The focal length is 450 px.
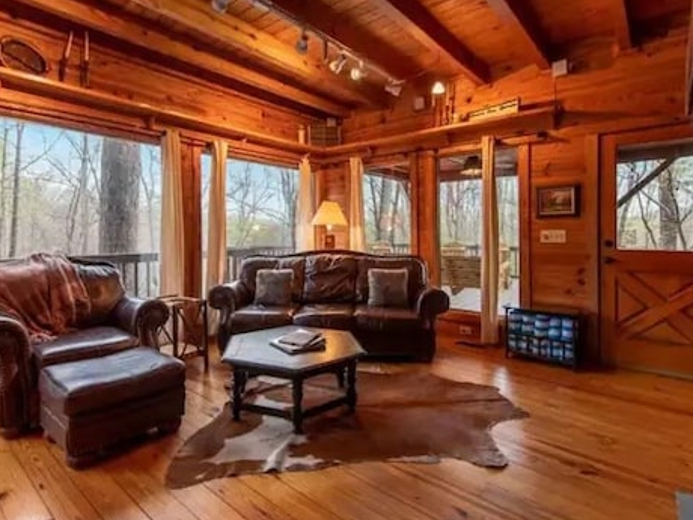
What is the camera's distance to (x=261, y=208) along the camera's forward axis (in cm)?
567

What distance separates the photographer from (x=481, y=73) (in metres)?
4.71

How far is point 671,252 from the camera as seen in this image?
3.90 m

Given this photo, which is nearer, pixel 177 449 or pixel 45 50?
pixel 177 449

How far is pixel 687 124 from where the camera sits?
372cm

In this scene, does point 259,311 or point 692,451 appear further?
point 259,311

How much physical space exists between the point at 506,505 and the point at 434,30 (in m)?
3.50

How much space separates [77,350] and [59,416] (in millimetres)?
548

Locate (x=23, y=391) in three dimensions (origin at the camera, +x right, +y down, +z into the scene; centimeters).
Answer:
(-188, 76, 261)

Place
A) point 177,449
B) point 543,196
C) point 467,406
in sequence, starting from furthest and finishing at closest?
1. point 543,196
2. point 467,406
3. point 177,449

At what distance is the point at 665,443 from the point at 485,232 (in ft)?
8.20

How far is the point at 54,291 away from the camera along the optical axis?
3227 mm

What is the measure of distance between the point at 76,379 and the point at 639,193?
14.7 feet

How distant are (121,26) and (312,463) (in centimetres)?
357

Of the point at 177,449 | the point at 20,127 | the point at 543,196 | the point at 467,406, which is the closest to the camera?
the point at 177,449

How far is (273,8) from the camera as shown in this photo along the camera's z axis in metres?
3.24

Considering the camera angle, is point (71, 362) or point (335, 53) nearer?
point (71, 362)

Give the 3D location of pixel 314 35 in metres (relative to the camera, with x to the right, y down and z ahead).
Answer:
(-0.30, -2.04, 4.04)

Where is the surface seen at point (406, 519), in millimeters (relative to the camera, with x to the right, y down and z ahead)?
(243, 1068, 1924)

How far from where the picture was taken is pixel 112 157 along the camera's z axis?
446 centimetres

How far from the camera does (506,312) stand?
439 cm

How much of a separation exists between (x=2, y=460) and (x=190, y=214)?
2770mm

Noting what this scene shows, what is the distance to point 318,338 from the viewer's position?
303cm
